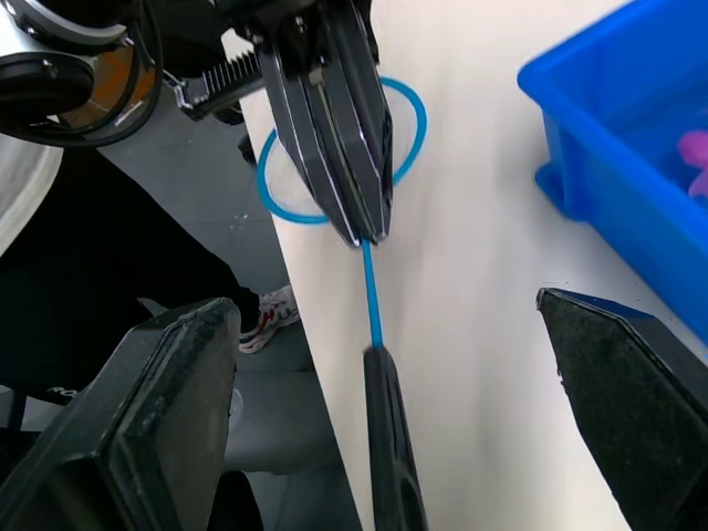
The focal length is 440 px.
Question: distance from the surface at <108, 32> to the surface at <485, 254>, in m?
Answer: About 0.250m

Question: Along the camera's optical axis, how much farther is the surface at <343, 176> than the surface at <205, 476>, in m?
Answer: About 0.066m

Question: The surface at <506, 486> is how far from the surface at <205, 476>, in m?
Answer: About 0.171m

